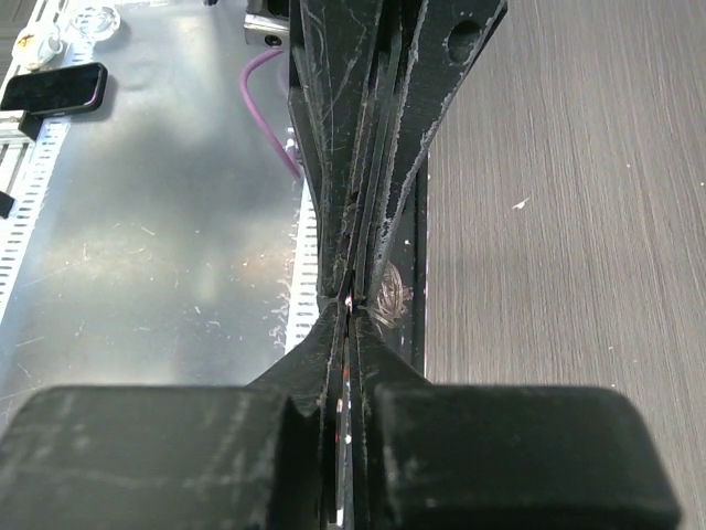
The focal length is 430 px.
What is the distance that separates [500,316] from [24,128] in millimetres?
627

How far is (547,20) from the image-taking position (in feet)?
1.78

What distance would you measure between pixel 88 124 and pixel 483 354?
57.0 cm

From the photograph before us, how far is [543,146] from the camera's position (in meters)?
0.48

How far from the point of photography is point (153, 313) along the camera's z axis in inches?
18.32

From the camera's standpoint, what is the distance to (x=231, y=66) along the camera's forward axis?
1.883ft

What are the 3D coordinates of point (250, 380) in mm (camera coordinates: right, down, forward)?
(-103, 115, 429)

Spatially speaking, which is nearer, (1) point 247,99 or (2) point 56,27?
(1) point 247,99

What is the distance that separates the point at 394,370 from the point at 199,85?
586mm

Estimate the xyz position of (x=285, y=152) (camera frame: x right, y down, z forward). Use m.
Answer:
(-0.083, -0.133, 0.516)

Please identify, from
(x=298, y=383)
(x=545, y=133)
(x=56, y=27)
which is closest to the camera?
(x=298, y=383)

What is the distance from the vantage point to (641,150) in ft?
1.53

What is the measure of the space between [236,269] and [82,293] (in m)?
0.18

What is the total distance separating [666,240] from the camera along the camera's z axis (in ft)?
1.42

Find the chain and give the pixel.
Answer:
(386, 296)

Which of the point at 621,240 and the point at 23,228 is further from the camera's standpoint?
the point at 23,228

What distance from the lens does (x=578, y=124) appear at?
488mm

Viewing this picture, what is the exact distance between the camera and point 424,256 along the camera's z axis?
455 millimetres
